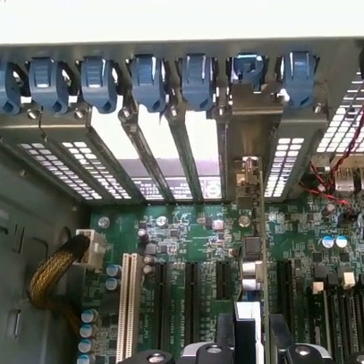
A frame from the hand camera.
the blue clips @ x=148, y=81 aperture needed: 0.5 inches.
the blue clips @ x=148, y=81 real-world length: 0.9 inches.
